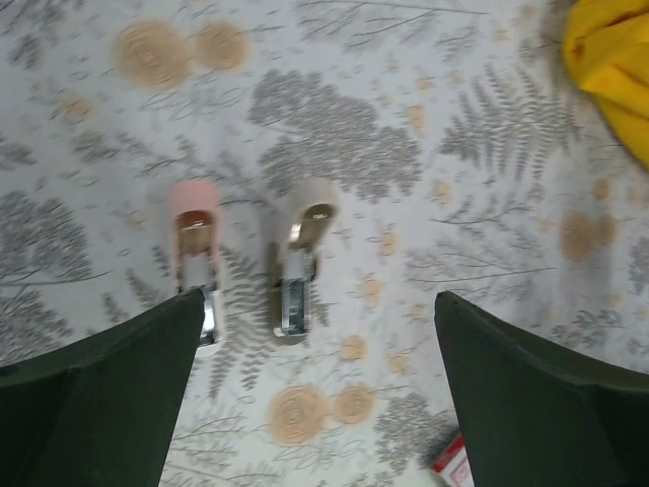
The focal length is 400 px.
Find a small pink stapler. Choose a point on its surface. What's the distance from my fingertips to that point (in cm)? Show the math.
Where the fingertips would meet: at (316, 298), depth ≈ 14.9 cm
Small pink stapler: at (193, 197), depth ≈ 17.0 cm
Forward = object depth - fingertip depth = 17.0 - 14.9 = 2.1 cm
Right of the fingertips ≈ -5.4 cm
Down from the fingertips ≈ -4.1 cm
Straight-line distance = sqrt(forward^2 + right^2 + down^2) = sqrt(2.1^2 + (-5.4)^2 + (-4.1)^2) = 7.1 cm
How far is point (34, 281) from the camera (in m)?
0.21
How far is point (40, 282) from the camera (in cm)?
20.8
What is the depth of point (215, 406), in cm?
24.1
